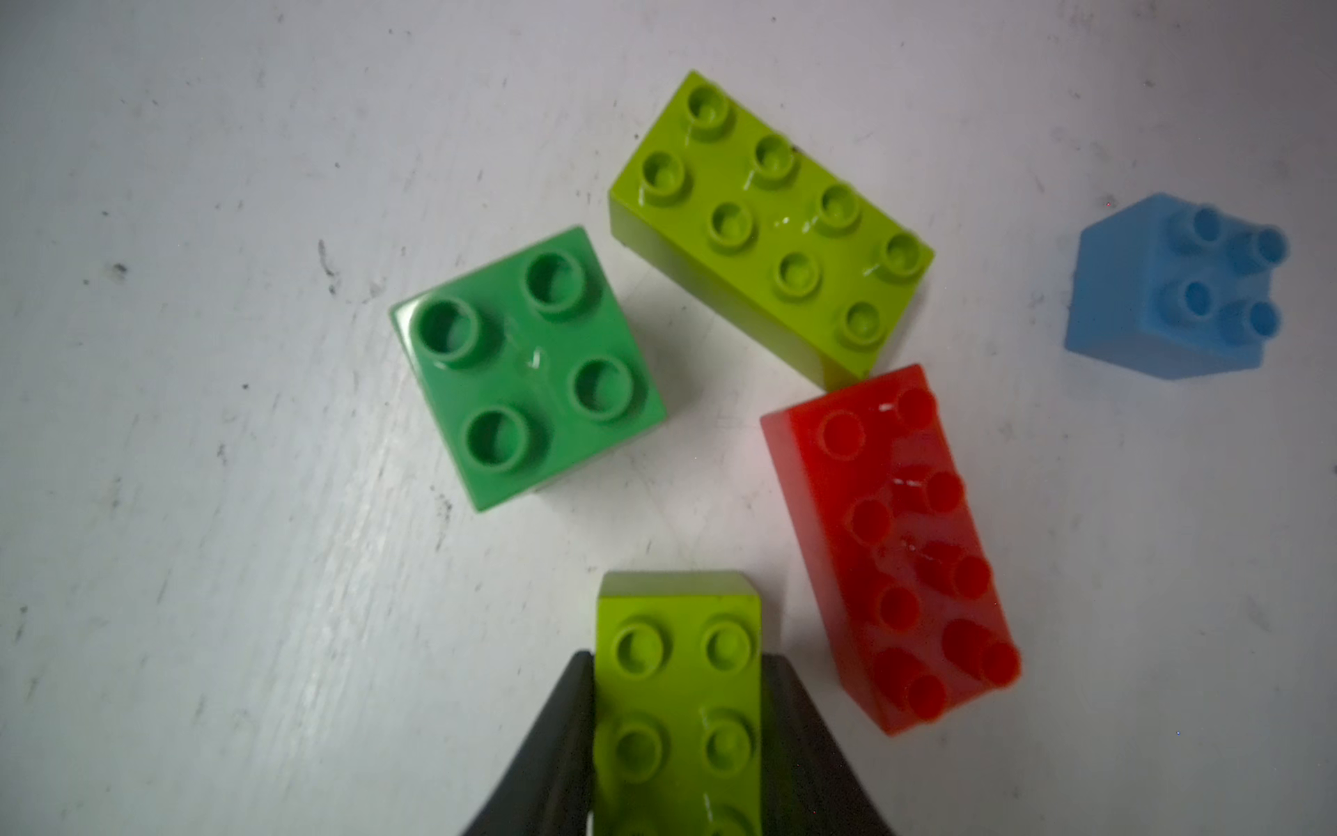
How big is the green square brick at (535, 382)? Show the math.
Physical size ≈ 3.1 cm
Edges: (484, 267), (572, 465)
Size in the image = √((572 − 484)² + (465 − 267)²) = 217 px
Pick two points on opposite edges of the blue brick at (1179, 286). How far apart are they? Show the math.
Physical size ≈ 4.0 cm
Edges: (1163, 377), (1194, 204)
Size in the image = √((1194 − 1163)² + (377 − 204)²) = 176 px
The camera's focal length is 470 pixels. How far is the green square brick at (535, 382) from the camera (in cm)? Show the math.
Depth = focal length × physical size / size in the image = 470 × 3.1 / 217 = 6.7 cm
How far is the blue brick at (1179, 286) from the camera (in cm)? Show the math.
Depth = focal length × physical size / size in the image = 470 × 4.0 / 176 = 10.7 cm
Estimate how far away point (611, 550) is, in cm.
10.7
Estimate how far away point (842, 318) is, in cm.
9.3
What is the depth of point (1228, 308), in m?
0.107
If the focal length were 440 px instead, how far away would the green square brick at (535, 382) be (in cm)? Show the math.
Depth = focal length × physical size / size in the image = 440 × 3.1 / 217 = 6.3 cm
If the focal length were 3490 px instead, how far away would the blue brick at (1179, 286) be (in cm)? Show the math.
Depth = focal length × physical size / size in the image = 3490 × 4.0 / 176 = 79.3 cm
